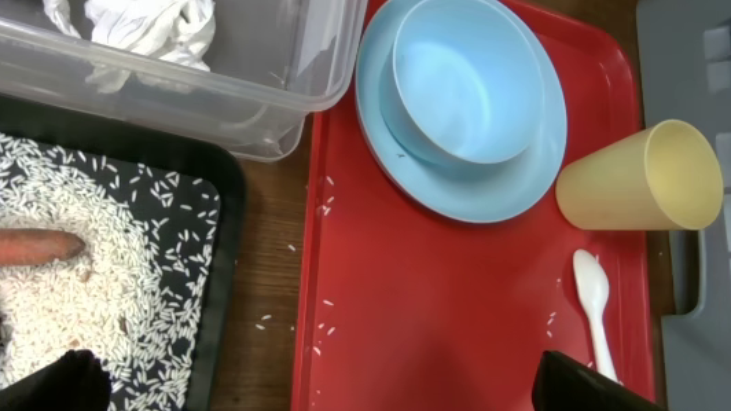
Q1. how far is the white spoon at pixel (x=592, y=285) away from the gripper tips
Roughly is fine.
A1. The fingertips are 13 inches from the white spoon at pixel (x=592, y=285).

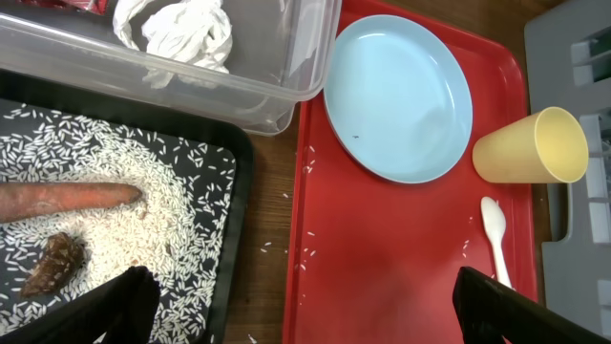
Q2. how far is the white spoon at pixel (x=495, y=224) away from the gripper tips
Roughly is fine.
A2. The fingertips are 13 inches from the white spoon at pixel (x=495, y=224).

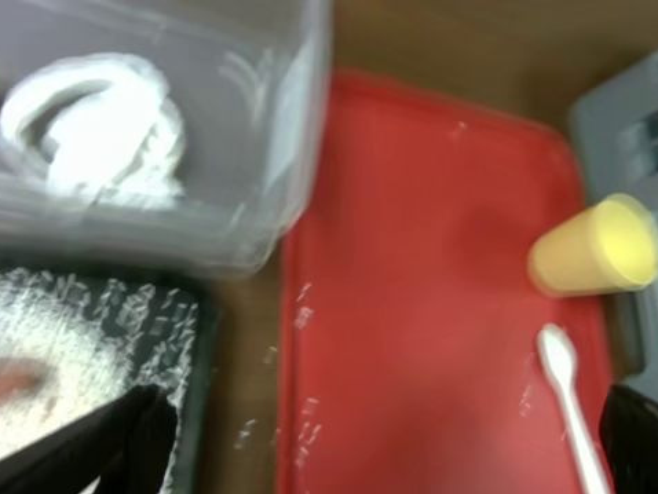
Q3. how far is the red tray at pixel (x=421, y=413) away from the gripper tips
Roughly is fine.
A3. The fingertips are 10 inches from the red tray at pixel (x=421, y=413).

